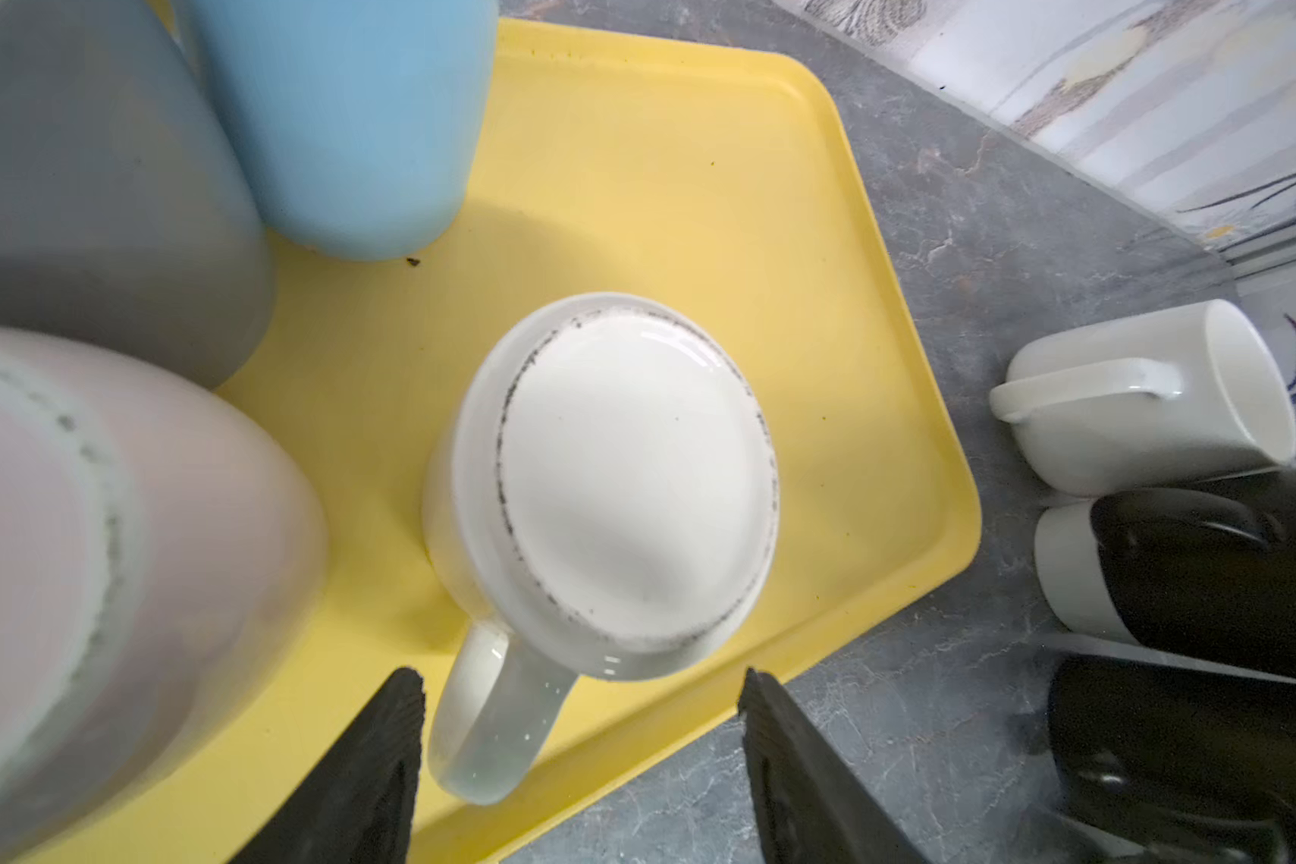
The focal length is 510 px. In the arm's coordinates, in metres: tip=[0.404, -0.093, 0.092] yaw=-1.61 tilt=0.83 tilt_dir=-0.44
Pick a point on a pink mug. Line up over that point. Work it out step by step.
Pink mug: at (0, 569)
Where the gripper would land: (559, 683)
Gap right in the image ≈ -0.075 m
Gap up in the image ≈ 0.022 m
Image right, in the arm's axes = (cos(yaw), sin(yaw)) = (cos(-1.61), sin(-1.61)) = (-0.039, -0.999)
Image up, in the arm's axes = (-sin(yaw), cos(yaw)) = (0.999, -0.039)
Move = gap right × image right + gap up × image up = -0.075 × (-0.039, -0.999) + 0.022 × (0.999, -0.039) = (0.025, 0.074) m
Goal = tip + move = (0.404, -0.093) + (0.025, 0.074) = (0.429, -0.019) m
Length of the move = √(0.025² + 0.074²) = 0.078 m
Already lined up (within 0.02 m)? 0.078 ≥ 0.02, so no
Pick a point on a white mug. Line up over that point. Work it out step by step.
White mug: at (629, 474)
Where the gripper would land: (559, 683)
Gap right in the image ≈ 0.011 m
Gap up in the image ≈ 0.039 m
Image right, in the arm's axes = (cos(yaw), sin(yaw)) = (cos(-1.61), sin(-1.61)) = (-0.039, -0.999)
Image up, in the arm's axes = (-sin(yaw), cos(yaw)) = (0.999, -0.039)
Move = gap right × image right + gap up × image up = 0.011 × (-0.039, -0.999) + 0.039 × (0.999, -0.039) = (0.039, -0.013) m
Goal = tip + move = (0.404, -0.093) + (0.039, -0.013) = (0.443, -0.106) m
Length of the move = √(0.039² + (-0.013)²) = 0.041 m
Already lined up (within 0.02 m)? 0.041 ≥ 0.02, so no
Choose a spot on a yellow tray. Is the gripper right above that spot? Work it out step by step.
Yellow tray: at (669, 190)
Where the gripper would land: (559, 683)
Gap right in the image ≈ 0.078 m
Gap up in the image ≈ 0.181 m
Image right, in the arm's axes = (cos(yaw), sin(yaw)) = (cos(-1.61), sin(-1.61)) = (-0.039, -0.999)
Image up, in the arm's axes = (-sin(yaw), cos(yaw)) = (0.999, -0.039)
Move = gap right × image right + gap up × image up = 0.078 × (-0.039, -0.999) + 0.181 × (0.999, -0.039) = (0.178, -0.085) m
Goal = tip + move = (0.404, -0.093) + (0.178, -0.085) = (0.582, -0.178) m
Length of the move = √(0.178² + (-0.085)²) = 0.197 m
Lined up (within 0.02 m)? 0.197 ≥ 0.02, so no
